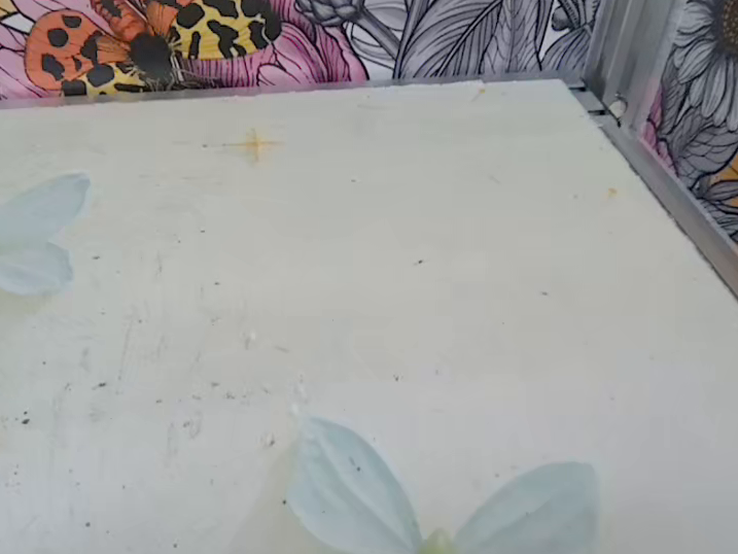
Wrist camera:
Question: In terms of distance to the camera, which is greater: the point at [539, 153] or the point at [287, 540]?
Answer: point at [539, 153]

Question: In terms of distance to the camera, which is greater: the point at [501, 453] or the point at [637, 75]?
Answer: point at [637, 75]

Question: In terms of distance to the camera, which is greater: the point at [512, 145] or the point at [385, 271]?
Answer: point at [512, 145]

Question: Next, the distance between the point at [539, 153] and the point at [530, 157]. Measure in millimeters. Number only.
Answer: 6

